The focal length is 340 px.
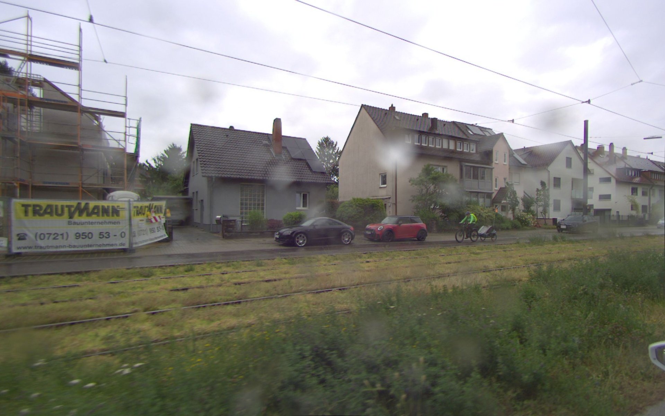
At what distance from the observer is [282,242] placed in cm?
1649

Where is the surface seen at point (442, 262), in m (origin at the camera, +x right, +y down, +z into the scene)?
(3.14, 1.46, 10.01)

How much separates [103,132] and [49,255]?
48.2 ft

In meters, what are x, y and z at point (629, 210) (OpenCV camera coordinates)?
(47.40, -0.03, 54.80)

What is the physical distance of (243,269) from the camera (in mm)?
8893

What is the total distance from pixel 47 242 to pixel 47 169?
940 centimetres

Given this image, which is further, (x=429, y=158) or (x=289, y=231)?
(x=429, y=158)

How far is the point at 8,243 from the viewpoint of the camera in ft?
37.6

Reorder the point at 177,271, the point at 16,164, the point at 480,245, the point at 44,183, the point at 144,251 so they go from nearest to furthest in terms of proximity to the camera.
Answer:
the point at 177,271
the point at 144,251
the point at 480,245
the point at 16,164
the point at 44,183

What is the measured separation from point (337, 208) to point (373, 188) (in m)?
9.43

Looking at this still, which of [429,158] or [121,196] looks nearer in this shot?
[121,196]

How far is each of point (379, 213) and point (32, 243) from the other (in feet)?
60.0

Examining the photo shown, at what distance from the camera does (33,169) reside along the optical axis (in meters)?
18.4

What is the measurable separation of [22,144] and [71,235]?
10130 mm

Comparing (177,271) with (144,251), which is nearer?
(177,271)

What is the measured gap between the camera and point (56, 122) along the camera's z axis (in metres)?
18.9

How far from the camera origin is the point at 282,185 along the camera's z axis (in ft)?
83.3

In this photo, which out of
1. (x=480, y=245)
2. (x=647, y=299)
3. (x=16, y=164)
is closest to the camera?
(x=647, y=299)

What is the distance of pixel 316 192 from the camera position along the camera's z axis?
26.8 meters

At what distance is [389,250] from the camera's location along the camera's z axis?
12559mm

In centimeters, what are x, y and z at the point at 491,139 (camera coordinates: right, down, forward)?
(1703, -742, 3708)

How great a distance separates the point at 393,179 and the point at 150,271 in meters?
24.7

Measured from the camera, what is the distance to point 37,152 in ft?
60.7
